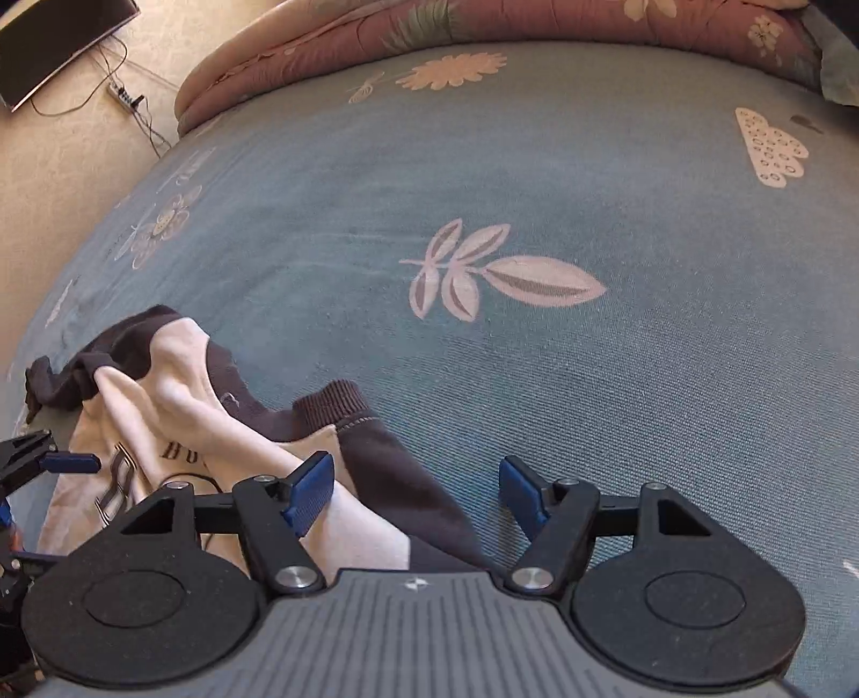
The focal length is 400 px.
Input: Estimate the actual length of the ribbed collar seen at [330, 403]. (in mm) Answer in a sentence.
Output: Measured along its longest side, the ribbed collar seen at [330, 403] is about 31 mm.
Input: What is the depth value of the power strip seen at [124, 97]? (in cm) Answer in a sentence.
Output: Relative to the camera, the power strip seen at [124, 97] sits at a depth of 108.7 cm.
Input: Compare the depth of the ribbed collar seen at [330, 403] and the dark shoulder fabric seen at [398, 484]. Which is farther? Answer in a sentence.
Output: Of the ribbed collar seen at [330, 403] and the dark shoulder fabric seen at [398, 484], the more remote from the camera is the ribbed collar.
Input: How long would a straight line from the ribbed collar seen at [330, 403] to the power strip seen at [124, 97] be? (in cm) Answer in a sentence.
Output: A string stretched from the ribbed collar seen at [330, 403] to the power strip seen at [124, 97] would measure 196.0 cm.
